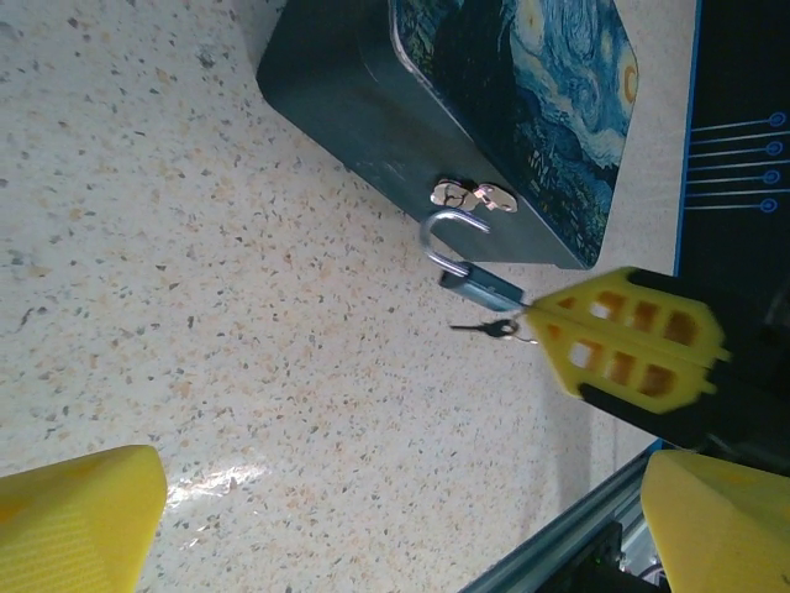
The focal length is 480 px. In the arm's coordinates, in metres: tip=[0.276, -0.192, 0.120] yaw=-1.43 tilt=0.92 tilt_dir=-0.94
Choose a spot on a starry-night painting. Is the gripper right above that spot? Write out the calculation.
Starry-night painting: pixel (536, 77)
Where the gripper would land: (165, 376)
Offset right in the picture ≈ 0.115 m
Offset up in the picture ≈ 0.112 m
Picture right, in the arm's axes = (cos(yaw), sin(yaw)) = (cos(-1.43), sin(-1.43)) = (0.140, -0.990)
Picture up, in the arm's axes = (-sin(yaw), cos(yaw)) = (0.990, 0.140)
Move = offset right * picture right + offset up * picture up = 0.115 * (0.140, -0.990) + 0.112 * (0.990, 0.140) = (0.127, -0.098) m
Goal = tip + move = (0.276, -0.192) + (0.127, -0.098) = (0.403, -0.290) m
Distance to move = sqrt(0.127^2 + (-0.098)^2) = 0.160 m
Lined up (within 0.02 m)? 0.160 >= 0.02, so no
